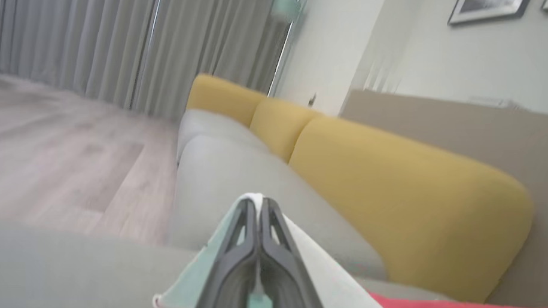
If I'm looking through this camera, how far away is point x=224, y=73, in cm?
Around 369.4 centimetres.
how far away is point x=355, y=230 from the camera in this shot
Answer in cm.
Around 98.8 centimetres.
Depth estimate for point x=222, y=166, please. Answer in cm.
Around 110.3 centimetres.
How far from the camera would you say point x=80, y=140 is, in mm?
Around 1852 millimetres.
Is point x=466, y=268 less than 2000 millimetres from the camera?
Yes.
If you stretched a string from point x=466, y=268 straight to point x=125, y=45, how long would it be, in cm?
Around 369.7 centimetres.
